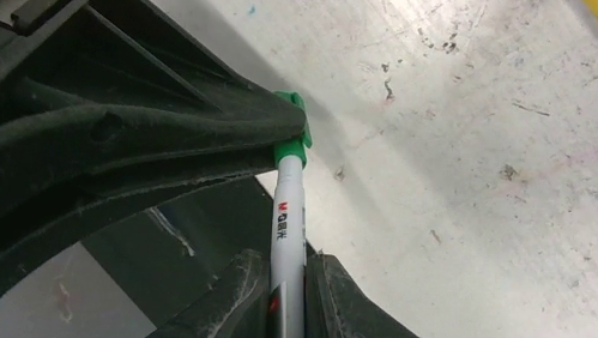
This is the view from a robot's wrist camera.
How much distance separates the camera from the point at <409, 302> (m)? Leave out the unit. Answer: 0.247
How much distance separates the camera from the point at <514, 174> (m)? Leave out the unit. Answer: 0.202
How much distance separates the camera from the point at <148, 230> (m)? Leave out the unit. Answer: 0.288
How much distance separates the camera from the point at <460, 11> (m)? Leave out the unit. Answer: 0.185
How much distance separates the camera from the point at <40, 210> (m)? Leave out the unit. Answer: 0.132
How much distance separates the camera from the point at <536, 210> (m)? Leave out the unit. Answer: 0.205
